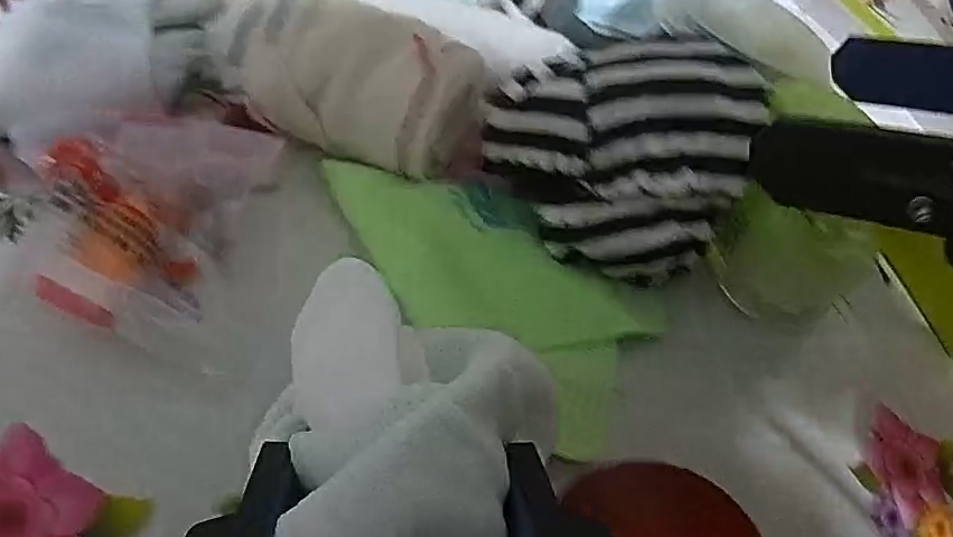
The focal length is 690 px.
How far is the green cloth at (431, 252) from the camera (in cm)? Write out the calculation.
True size ≈ 9.6 cm
Opposite edges: (326, 180), (616, 381)
Size in pixels = sqrt((616 - 326)^2 + (381 - 180)^2) = 353 px
Distance = focal length * true size / size in pixels = 690 * 9.6 / 353 = 18.8 cm
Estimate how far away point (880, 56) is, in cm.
14.1
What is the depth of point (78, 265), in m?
0.14
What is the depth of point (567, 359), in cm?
17.1
